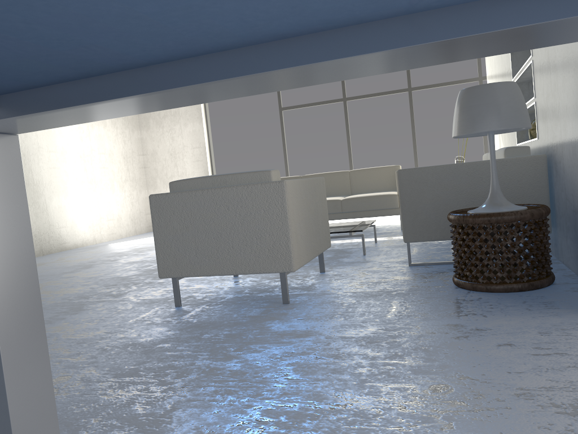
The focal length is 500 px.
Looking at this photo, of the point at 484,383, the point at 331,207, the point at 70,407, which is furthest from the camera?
the point at 331,207

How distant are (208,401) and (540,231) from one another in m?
1.64

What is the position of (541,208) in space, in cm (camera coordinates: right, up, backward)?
(111, 4, -221)

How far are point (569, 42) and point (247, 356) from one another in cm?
139

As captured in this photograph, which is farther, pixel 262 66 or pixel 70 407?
pixel 70 407

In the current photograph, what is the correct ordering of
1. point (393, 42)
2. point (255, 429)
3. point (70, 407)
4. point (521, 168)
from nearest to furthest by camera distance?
point (393, 42), point (255, 429), point (70, 407), point (521, 168)

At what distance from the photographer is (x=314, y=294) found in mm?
2556

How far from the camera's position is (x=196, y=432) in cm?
122

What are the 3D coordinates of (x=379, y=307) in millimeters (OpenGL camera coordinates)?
(393, -393, -2186)

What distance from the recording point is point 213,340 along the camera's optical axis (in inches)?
76.9

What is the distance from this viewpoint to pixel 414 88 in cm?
723

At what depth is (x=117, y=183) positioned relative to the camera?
7783 millimetres

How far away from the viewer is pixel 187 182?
2569 millimetres

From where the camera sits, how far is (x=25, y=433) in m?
0.88

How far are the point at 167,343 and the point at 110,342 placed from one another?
0.29 m

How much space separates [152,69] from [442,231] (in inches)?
98.6

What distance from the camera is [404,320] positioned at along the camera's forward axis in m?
1.95

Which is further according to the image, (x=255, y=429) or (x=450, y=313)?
(x=450, y=313)

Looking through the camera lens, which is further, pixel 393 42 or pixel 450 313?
pixel 450 313

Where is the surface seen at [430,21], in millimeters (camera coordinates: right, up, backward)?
(159, 220, -564)

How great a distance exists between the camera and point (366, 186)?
18.4ft

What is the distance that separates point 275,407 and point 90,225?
6.46 metres

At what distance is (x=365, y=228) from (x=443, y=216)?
2.91ft
